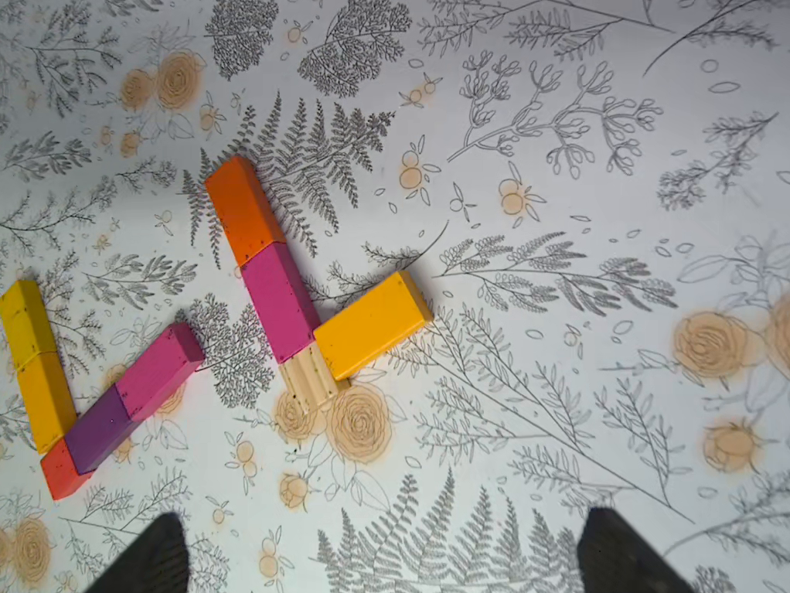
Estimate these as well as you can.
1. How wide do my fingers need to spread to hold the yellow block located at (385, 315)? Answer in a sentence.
The breadth of the yellow block located at (385, 315) is about 30mm.
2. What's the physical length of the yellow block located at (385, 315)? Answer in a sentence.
Tip to tip, the yellow block located at (385, 315) measures about 63mm.
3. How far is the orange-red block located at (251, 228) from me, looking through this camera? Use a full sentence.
The distance between the camera and the orange-red block located at (251, 228) comes out to 313mm.
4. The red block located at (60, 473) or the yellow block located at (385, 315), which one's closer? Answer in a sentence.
Comparing the yellow block located at (385, 315) with the red block located at (60, 473), the nearer to the camera is the yellow block.
